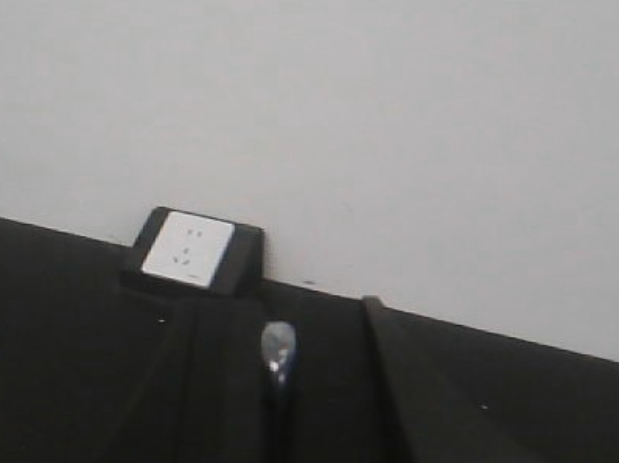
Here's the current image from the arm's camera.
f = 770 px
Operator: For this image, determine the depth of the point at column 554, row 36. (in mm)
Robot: 708 millimeters
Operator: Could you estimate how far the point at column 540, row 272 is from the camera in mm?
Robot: 816 millimeters
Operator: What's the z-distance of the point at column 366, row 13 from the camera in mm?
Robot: 757 millimeters
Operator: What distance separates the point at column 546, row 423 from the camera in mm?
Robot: 742 millimeters
